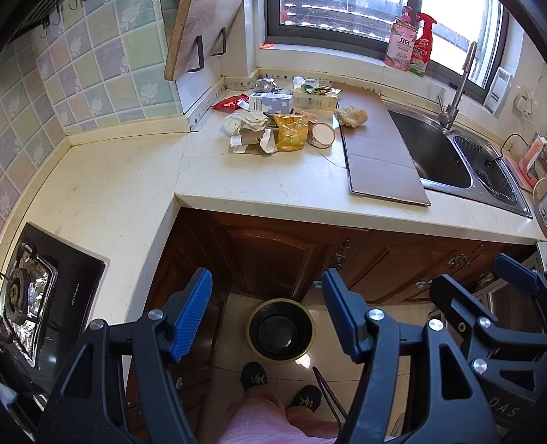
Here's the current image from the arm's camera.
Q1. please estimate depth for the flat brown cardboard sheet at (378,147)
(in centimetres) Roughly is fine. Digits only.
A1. 41

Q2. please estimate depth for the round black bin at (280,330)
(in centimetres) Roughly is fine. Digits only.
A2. 91

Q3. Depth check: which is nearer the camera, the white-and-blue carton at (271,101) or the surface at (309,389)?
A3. white-and-blue carton at (271,101)

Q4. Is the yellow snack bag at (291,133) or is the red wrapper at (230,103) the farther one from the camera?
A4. red wrapper

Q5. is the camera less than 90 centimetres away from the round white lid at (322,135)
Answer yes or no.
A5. Yes.

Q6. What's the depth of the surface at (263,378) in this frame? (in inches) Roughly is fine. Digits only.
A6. 30

